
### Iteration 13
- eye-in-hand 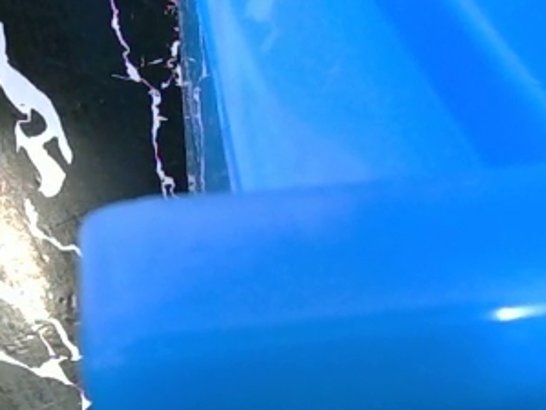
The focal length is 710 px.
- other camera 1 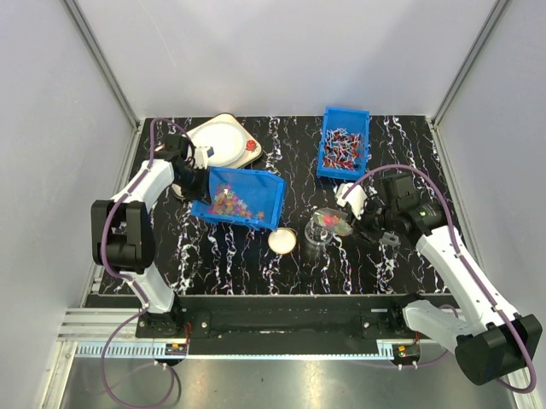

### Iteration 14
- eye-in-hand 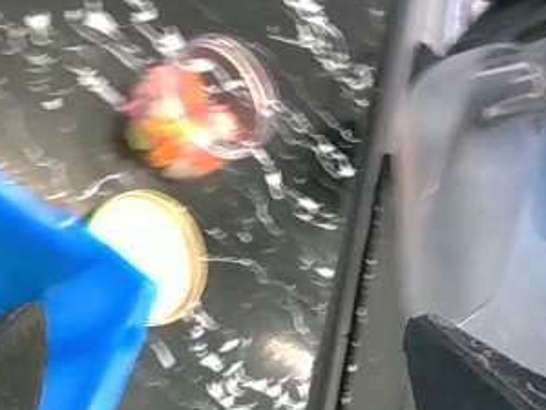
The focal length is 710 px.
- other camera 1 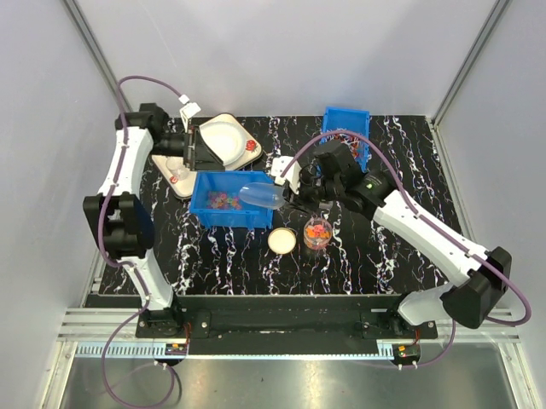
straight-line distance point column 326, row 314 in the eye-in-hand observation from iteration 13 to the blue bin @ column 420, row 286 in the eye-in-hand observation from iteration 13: 0.007 metres
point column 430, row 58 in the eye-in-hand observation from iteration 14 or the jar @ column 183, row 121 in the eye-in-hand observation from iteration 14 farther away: point column 430, row 58 in the eye-in-hand observation from iteration 14

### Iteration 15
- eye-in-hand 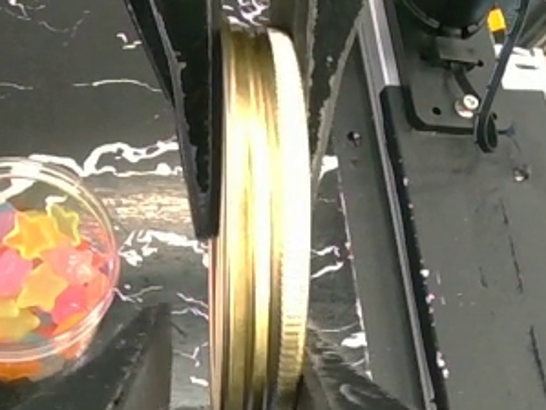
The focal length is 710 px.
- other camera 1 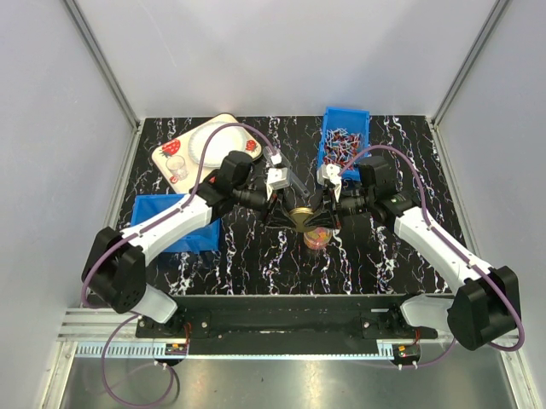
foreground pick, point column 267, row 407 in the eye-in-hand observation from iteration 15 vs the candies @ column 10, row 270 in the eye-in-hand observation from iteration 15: point column 267, row 407 in the eye-in-hand observation from iteration 15
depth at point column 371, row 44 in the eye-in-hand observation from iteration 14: 0.728 metres
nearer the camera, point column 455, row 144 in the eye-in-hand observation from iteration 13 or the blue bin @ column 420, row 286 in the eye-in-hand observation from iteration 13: the blue bin @ column 420, row 286 in the eye-in-hand observation from iteration 13
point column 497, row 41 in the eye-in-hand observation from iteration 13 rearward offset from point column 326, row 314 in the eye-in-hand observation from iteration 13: 0.029 metres
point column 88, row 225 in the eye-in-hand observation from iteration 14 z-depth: 0.429 metres
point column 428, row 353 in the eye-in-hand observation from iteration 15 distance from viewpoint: 0.388 metres
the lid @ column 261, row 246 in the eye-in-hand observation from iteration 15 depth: 0.106 metres
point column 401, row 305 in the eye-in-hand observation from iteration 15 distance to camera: 0.398 metres
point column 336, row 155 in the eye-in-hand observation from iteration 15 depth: 0.422 metres
